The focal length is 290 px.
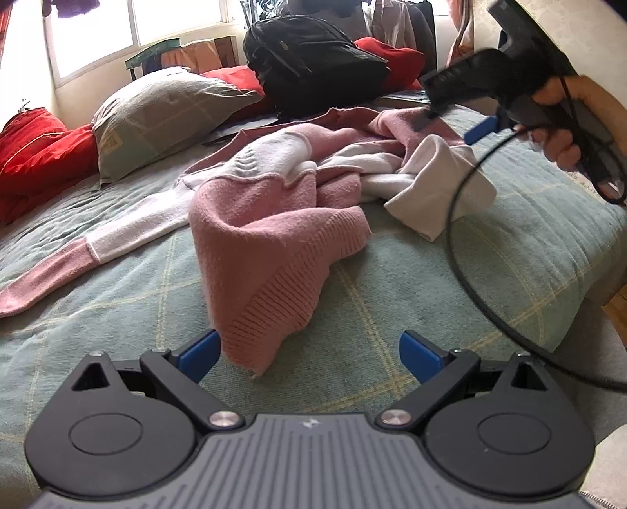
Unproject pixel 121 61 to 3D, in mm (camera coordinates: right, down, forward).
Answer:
(-1520, -1635, 1539)

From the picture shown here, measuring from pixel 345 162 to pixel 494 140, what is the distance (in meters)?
0.446

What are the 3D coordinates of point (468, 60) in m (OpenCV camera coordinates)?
(0.134, -0.173, 0.174)

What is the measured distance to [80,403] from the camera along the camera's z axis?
0.052 metres

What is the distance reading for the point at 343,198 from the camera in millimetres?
281

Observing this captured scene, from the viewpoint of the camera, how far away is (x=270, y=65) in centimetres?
61.7

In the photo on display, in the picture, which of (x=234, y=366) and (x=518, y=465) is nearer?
(x=518, y=465)

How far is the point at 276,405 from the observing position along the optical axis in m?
0.165

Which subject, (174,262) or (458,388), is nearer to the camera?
(458,388)

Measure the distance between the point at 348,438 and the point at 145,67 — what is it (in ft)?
6.894

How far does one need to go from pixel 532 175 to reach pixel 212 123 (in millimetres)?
701

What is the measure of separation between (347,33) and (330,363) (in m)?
2.138

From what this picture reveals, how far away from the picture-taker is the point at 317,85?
0.606m

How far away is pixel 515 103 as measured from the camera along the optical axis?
18.6cm

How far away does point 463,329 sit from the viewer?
196 millimetres

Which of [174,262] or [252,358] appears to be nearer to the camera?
[252,358]

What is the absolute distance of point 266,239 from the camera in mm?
181

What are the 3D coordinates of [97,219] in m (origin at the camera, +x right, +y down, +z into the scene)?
(-0.368, -0.079, 0.402)

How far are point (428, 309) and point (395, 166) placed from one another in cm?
22.6

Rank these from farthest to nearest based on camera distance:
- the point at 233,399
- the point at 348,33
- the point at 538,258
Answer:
the point at 348,33, the point at 538,258, the point at 233,399

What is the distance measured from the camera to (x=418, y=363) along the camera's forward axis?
0.383ft

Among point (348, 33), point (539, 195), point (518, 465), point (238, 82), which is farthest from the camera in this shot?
point (348, 33)

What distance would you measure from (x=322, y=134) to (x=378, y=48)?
806 millimetres
